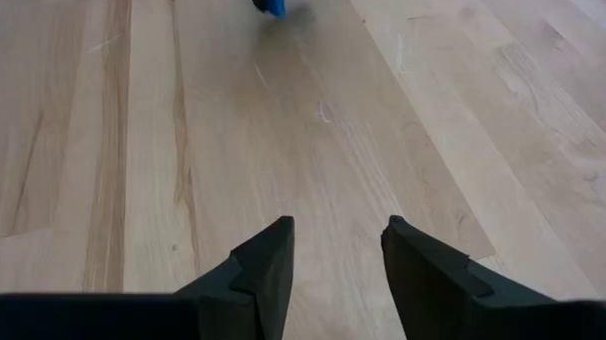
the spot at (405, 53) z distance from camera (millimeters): 309
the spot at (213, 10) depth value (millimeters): 351
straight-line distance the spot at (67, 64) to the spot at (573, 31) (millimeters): 500
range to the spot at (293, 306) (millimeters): 192
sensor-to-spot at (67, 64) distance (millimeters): 310
